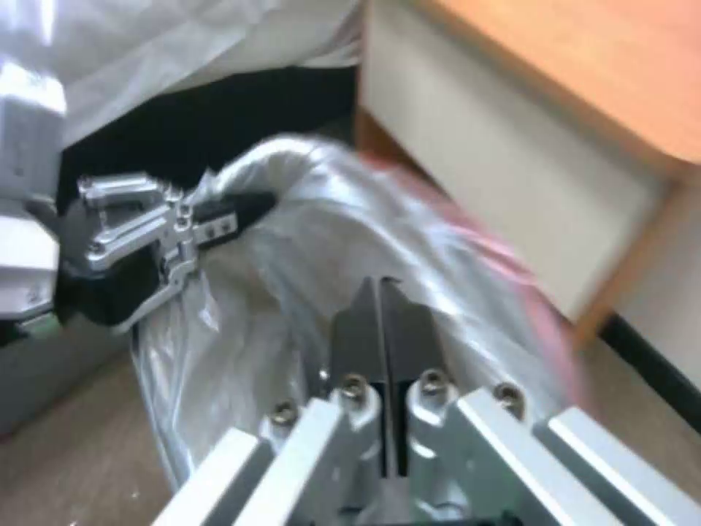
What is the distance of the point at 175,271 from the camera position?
0.646 feet

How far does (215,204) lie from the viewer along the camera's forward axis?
0.219 meters

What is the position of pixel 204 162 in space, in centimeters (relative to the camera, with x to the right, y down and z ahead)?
(-21.9, -11.4, 52.8)

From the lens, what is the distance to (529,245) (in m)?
0.381

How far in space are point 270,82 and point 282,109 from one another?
0.146 ft

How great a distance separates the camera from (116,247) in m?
0.176

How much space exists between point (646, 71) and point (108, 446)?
2.505 feet

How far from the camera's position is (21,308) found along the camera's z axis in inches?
6.40

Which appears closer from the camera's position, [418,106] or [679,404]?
[418,106]

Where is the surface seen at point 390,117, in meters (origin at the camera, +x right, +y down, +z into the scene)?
(0.055, -0.156, 0.501)

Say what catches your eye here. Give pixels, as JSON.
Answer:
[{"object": "garbage bag", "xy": [307, 241]}]

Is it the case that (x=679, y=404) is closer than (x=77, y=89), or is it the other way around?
(x=77, y=89)

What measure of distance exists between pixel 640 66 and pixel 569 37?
61 millimetres

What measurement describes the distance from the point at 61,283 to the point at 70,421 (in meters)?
0.544

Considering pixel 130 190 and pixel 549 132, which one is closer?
pixel 130 190

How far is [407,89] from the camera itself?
455mm

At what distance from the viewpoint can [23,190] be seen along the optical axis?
0.164m

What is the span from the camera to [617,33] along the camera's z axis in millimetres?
341
